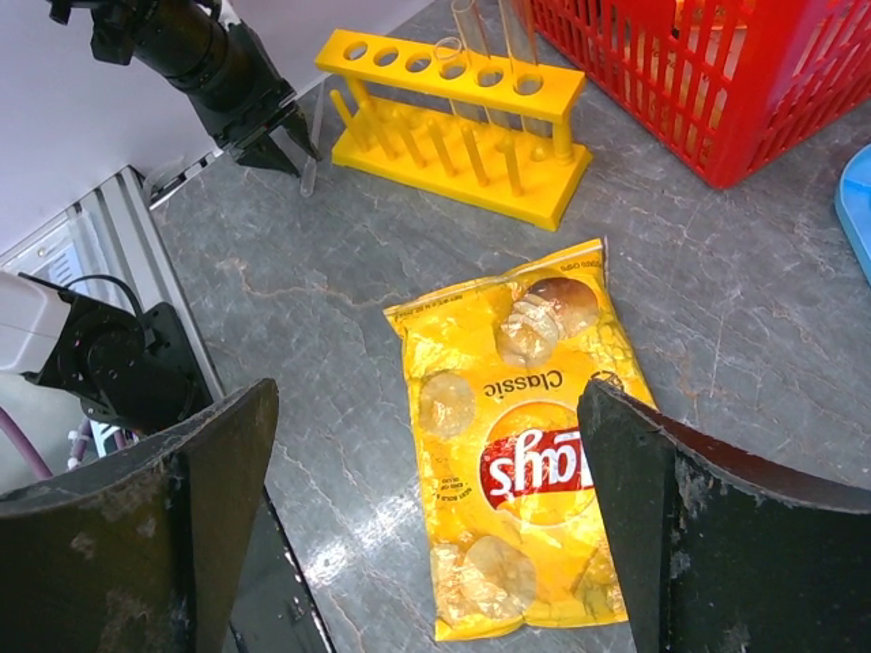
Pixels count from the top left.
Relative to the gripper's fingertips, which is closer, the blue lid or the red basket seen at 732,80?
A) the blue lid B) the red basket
B
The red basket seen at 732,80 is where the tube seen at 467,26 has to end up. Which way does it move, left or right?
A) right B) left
A
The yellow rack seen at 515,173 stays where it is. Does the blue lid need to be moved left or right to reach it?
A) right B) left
B
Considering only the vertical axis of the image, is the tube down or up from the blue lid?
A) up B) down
A
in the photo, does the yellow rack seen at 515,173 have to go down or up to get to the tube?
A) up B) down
A
